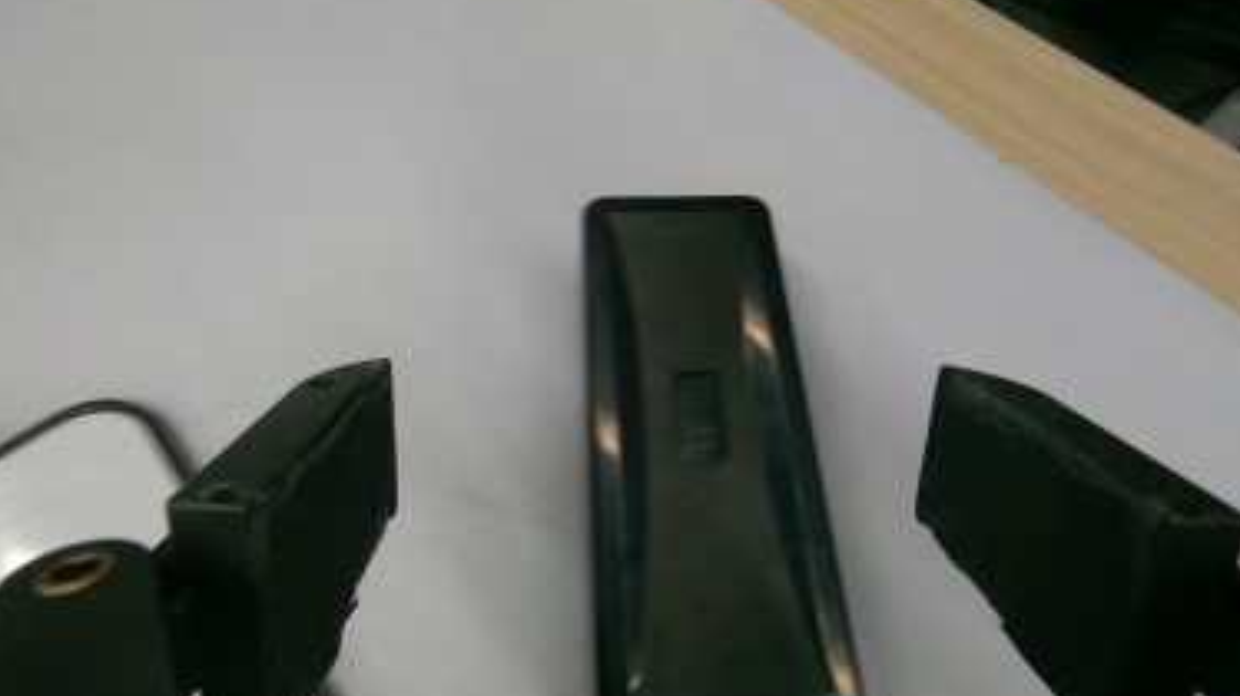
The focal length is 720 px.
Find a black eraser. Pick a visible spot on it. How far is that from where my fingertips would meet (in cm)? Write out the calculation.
Where the fingertips would meet: at (642, 389), depth ≈ 11.2 cm
Black eraser: at (714, 611), depth ≈ 13.8 cm
Forward = object depth - fingertip depth = 13.8 - 11.2 = 2.6 cm
Right of the fingertips ≈ 1.6 cm
Down from the fingertips ≈ 4.4 cm
Total distance = √(forward² + right² + down²) = √(2.6² + 1.6² + 4.4²) = 5.4 cm
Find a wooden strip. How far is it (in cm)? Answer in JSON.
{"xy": [1046, 101], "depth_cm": 24.8}
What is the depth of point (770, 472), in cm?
15.1
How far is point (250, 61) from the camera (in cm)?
25.7
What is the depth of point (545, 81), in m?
0.251
